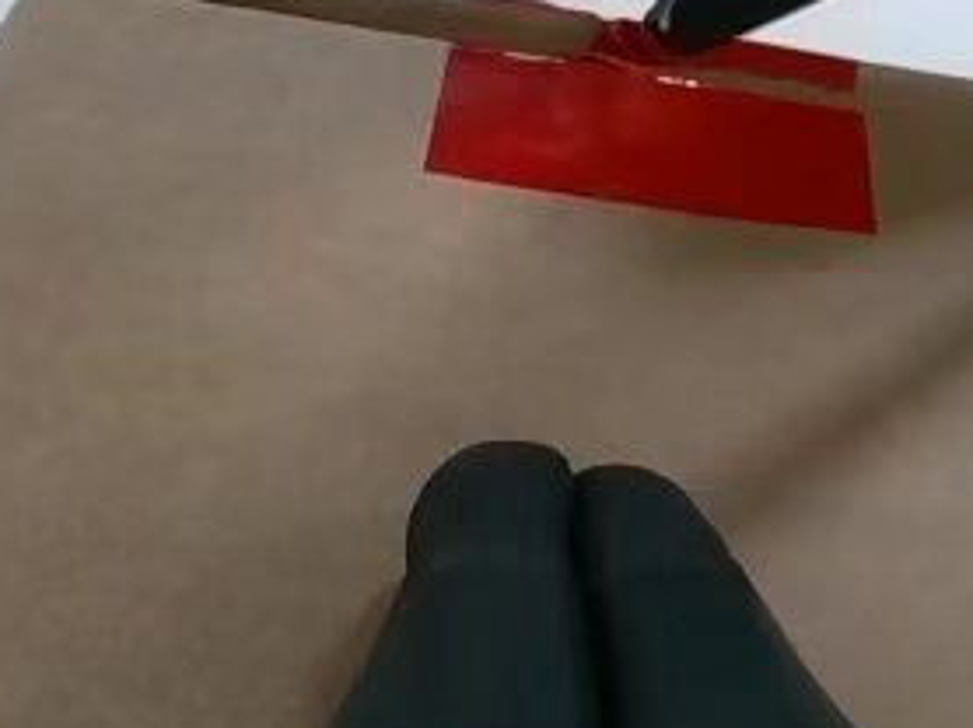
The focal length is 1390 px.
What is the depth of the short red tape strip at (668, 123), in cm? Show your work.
Actual size ≈ 4.4 cm
Opposite edges: (442, 98), (866, 146)
Apparent size = √((866 − 442)² + (146 − 98)²) = 427 px
Depth = focal length × actual size ÷ apparent size = 1390 × 4.4 ÷ 427 = 14.3 cm
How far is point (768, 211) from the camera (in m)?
0.136
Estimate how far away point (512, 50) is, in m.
0.151
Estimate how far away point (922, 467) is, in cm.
11.5
